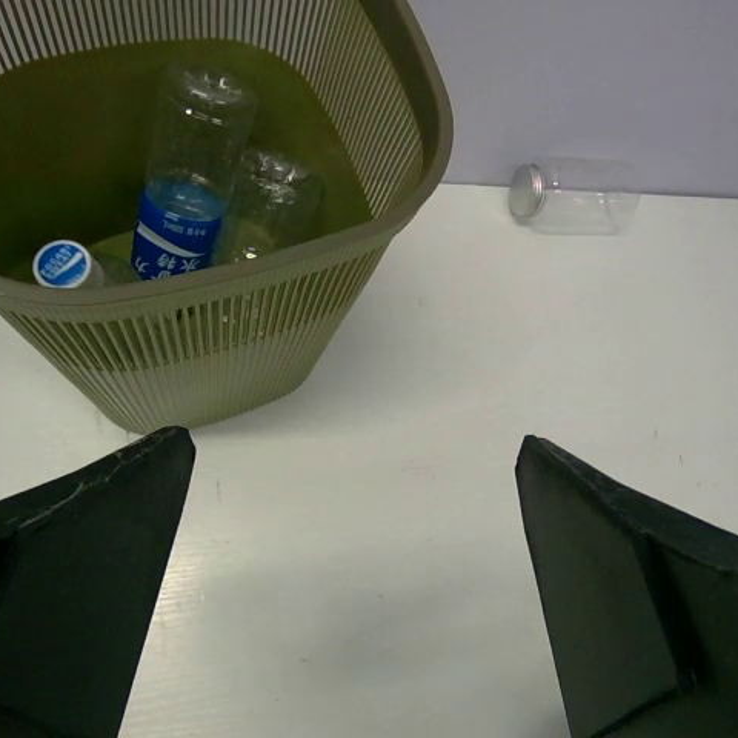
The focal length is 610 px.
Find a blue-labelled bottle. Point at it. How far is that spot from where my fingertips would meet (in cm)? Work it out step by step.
Where the fingertips would meet: at (352, 442), depth ≈ 14.9 cm
Blue-labelled bottle: at (208, 111), depth ≈ 40.2 cm
Forward = object depth − fingertip depth = 40.2 − 14.9 = 25.3 cm
Right of the fingertips ≈ -10.7 cm
Down from the fingertips ≈ -19.3 cm
Distance = √(forward² + right² + down²) = √(25.3² + (-10.7)² + (-19.3)²) = 33.6 cm
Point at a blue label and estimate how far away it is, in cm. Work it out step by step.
Position in the image: (172, 245)
Edges: (135, 231), (212, 252)
Size in pixels = √((212 − 135)² + (252 − 231)²) = 80 px
Actual size ≈ 5.8 cm
Depth = focal length × actual size / size in pixels = 610 × 5.8 / 80 = 44.2 cm
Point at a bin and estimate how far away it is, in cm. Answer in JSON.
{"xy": [19, 100], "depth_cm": 37.6}
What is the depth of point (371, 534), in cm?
51.5
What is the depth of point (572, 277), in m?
0.656
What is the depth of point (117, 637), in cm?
11.0
